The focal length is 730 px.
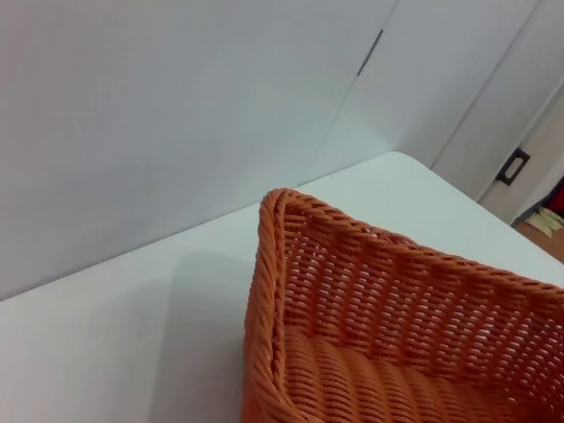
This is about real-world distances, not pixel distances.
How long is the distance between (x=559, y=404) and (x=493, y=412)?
0.178 feet

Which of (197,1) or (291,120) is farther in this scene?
(291,120)

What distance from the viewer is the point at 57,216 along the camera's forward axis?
471mm

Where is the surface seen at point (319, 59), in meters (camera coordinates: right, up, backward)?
(0.031, 0.127, -0.614)

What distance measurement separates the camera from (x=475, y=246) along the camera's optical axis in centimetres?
80.1

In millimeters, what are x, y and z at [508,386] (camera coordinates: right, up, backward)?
(177, -137, -580)

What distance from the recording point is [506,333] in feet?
1.851

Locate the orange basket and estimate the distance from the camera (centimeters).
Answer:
[432,375], 56.7 centimeters

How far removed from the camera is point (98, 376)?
0.462m

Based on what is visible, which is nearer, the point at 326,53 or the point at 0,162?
the point at 0,162

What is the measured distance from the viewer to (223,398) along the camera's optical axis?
48.4 centimetres

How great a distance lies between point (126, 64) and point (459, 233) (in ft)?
1.621

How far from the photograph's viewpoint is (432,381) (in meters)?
0.558

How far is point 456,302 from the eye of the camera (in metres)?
0.548

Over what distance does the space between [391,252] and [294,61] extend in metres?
0.173

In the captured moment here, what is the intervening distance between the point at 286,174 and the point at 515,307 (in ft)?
0.872

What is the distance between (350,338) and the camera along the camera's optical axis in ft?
1.813
